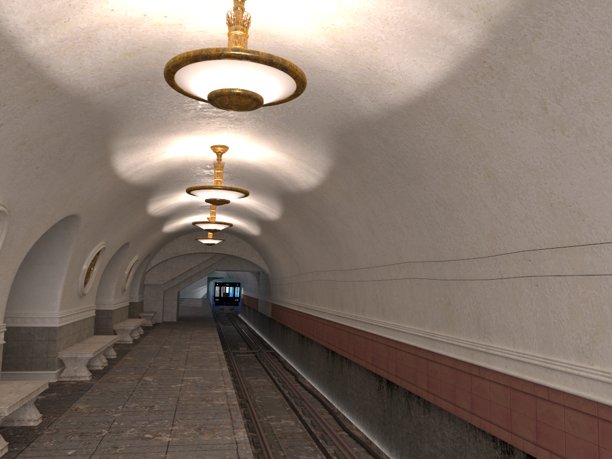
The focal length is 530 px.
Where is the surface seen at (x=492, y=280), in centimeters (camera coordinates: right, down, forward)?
(193, 53, 551)

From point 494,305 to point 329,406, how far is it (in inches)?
310

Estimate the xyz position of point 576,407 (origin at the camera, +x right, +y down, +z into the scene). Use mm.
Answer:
(2220, 1460, 4351)

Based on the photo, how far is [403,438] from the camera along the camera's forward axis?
8.21 metres

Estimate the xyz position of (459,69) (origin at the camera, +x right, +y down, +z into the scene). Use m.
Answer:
(1.18, -1.23, 4.06)

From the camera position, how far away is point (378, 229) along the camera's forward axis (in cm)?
814

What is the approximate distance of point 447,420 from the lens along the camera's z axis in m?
6.79

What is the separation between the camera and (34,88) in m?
4.46

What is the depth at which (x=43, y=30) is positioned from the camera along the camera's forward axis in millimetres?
3807

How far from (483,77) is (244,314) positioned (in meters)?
36.8

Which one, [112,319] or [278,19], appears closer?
[278,19]

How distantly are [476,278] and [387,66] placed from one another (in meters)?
2.57

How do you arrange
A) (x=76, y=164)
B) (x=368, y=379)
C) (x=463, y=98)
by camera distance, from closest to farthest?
1. (x=463, y=98)
2. (x=76, y=164)
3. (x=368, y=379)

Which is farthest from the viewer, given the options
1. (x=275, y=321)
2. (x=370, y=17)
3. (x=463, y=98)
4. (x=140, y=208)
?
(x=275, y=321)

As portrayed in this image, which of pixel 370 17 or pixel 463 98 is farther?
pixel 463 98

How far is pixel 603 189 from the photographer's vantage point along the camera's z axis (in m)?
3.69

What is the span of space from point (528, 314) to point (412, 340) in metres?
2.95

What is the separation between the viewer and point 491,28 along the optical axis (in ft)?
11.5

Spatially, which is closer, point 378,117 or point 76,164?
point 378,117

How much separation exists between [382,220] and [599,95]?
464 centimetres

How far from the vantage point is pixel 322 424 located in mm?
10454

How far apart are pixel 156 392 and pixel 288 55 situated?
6136mm

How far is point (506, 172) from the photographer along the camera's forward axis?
15.0 feet
